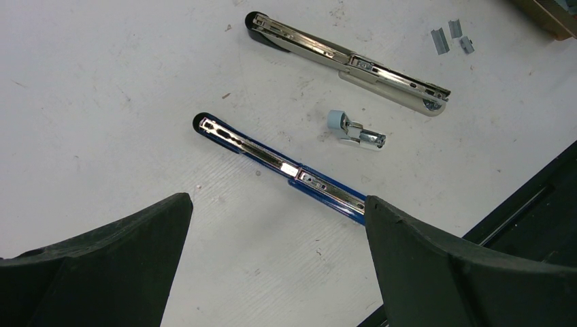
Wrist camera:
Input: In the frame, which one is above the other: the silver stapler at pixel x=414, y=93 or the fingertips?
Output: the silver stapler at pixel x=414, y=93
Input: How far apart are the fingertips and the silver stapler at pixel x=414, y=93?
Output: 32 cm
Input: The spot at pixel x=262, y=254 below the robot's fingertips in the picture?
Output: yes
